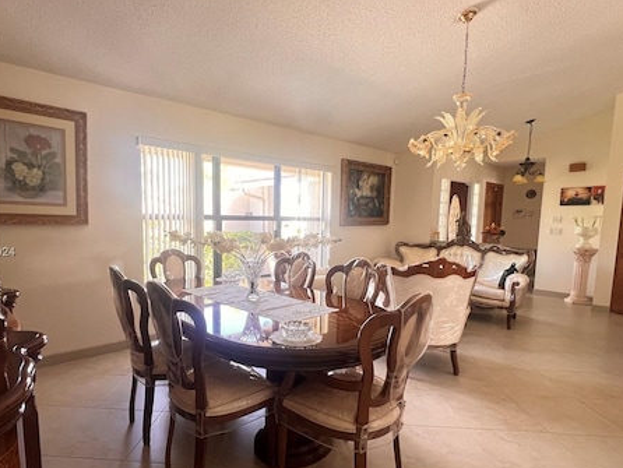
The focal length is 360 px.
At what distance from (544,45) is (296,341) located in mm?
3731

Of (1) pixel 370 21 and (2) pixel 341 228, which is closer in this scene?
(1) pixel 370 21

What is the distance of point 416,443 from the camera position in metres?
2.11

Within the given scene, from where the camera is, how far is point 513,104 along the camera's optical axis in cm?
511

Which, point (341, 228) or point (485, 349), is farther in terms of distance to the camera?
point (341, 228)

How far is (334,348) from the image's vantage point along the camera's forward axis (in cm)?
156

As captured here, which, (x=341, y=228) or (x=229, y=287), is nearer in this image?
(x=229, y=287)

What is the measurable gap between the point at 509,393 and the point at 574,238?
4.56 meters

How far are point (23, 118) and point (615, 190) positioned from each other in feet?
22.9

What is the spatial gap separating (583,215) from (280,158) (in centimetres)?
504

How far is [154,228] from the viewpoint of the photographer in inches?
136

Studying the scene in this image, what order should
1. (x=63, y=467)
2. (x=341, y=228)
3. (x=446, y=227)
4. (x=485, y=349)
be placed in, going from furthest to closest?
(x=446, y=227) → (x=341, y=228) → (x=485, y=349) → (x=63, y=467)

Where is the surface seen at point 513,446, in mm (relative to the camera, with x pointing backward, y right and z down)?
(-2131, 1158, 1241)

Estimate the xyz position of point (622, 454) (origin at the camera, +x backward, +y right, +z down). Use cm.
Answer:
(-211, 173, 125)

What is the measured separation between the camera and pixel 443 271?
296 centimetres

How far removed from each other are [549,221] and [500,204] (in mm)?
2322

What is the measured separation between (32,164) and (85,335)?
1511mm

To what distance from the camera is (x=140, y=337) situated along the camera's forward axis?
203cm

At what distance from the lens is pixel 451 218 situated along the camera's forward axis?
729 cm

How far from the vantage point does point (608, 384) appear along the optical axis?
301cm

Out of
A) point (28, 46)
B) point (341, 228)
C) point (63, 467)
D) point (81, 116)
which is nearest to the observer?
point (63, 467)

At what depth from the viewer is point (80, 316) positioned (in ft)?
9.83

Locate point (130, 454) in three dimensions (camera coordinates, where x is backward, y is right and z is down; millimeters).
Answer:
(-1825, -991, 1205)
